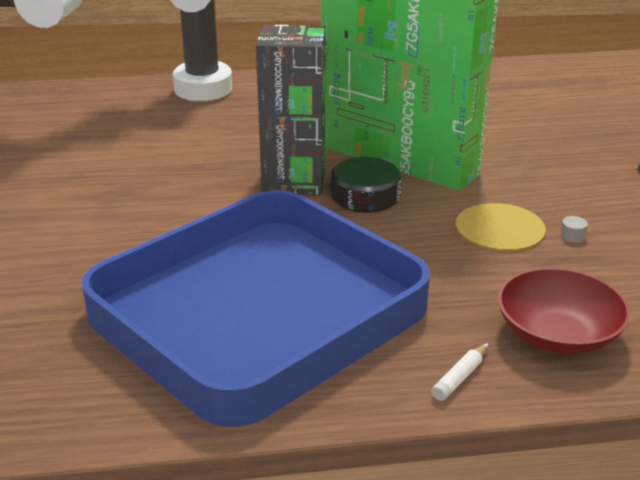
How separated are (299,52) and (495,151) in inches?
13.19

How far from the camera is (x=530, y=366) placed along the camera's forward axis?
85.9 cm

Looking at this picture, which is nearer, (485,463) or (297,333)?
(297,333)

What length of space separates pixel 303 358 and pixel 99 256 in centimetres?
32.2

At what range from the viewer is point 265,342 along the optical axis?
0.885 metres

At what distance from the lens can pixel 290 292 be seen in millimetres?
954

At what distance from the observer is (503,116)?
4.348ft

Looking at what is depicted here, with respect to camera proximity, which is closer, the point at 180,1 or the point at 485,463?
the point at 180,1

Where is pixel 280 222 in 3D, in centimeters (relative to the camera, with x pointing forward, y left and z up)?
(107.1, 4.6, 2.0)

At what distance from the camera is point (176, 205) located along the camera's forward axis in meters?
1.112

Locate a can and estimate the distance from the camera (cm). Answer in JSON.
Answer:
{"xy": [366, 184], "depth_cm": 108.2}

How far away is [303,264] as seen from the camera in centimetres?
99.8

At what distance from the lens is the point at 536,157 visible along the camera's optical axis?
3.992ft

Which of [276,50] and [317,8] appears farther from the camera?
[317,8]

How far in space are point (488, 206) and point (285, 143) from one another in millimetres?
252

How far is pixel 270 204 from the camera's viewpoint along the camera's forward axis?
105.7 cm

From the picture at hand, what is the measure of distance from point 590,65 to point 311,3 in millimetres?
2940

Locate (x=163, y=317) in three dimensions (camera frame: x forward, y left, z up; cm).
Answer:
(91.8, 15.5, -7.7)

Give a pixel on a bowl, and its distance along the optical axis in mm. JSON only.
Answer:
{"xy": [563, 310], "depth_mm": 926}
